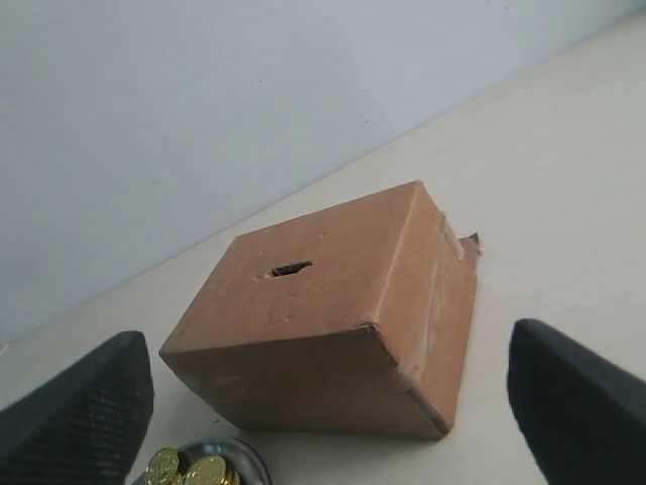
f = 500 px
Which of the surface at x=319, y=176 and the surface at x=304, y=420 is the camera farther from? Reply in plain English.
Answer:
The surface at x=319, y=176, I'd say.
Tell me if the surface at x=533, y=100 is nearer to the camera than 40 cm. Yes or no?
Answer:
no
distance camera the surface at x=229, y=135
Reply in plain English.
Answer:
72.4 cm, roughly.
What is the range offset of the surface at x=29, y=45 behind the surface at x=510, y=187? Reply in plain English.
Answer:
It's 21.1 cm farther away.
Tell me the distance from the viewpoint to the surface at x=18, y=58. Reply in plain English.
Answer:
About 68.4 cm from the camera.
